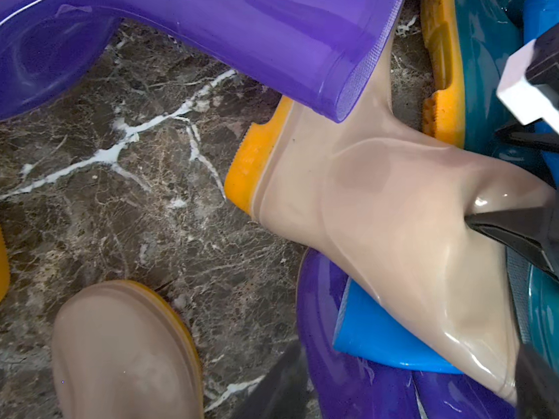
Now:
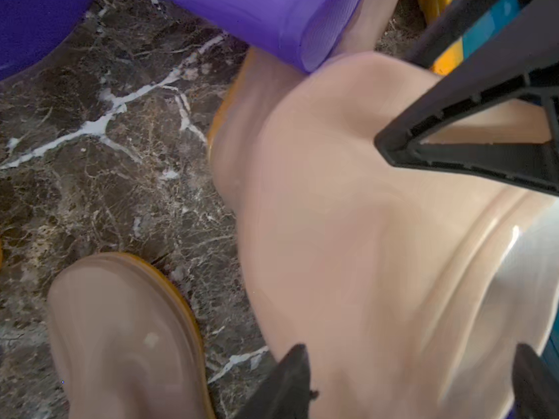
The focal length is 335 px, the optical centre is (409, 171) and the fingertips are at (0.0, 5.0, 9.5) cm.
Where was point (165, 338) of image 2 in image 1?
[166, 367]
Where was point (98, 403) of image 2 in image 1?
out of view
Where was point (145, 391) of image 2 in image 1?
out of view
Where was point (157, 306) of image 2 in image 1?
[160, 334]
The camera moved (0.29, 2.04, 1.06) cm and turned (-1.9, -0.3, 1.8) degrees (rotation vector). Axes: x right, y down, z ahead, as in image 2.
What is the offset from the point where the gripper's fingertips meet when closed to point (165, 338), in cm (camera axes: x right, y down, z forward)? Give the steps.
Same point in image 1: (166, 367)
Lens distortion: small, but non-square pixels can throw off triangulation
Estimated depth ≈ 24.4 cm
Right of the camera ≈ -17.8 cm
Down from the camera ≈ 11.4 cm
From the fingertips = (right, down, depth) − fingertips = (-17.8, 11.4, 24.4) − (0.0, 5.0, 9.5) = (-17.8, 6.4, 14.9) cm
Would closing now pinch that exact spot? no
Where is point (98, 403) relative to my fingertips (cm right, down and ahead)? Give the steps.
Same point in image 1: out of view, so can't triangulate
Estimated depth ≈ 21.3 cm
Right of the camera ≈ -19.9 cm
Down from the camera ≈ 13.9 cm
From the fingertips = (right, down, depth) − fingertips = (-19.9, 13.9, 21.3) − (0.0, 5.0, 9.5) = (-19.9, 8.9, 11.8) cm
Would closing now pinch that exact spot? no
